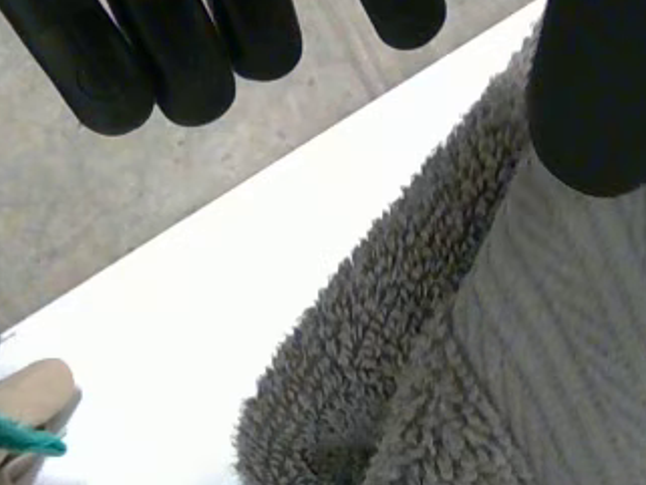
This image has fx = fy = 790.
From where this photo was taken, how far away is point 137,155? Roughly is fine.
Roughly 579 millimeters.

I need to know: is point 93,159 over 300 millimeters from the camera?
Yes.

depth of point 443,61
Roughly is fine.
Roughly 645 millimeters.

Checking: how far is point 135,164 from my camera right now? Roughly is fine.
Roughly 580 millimeters.

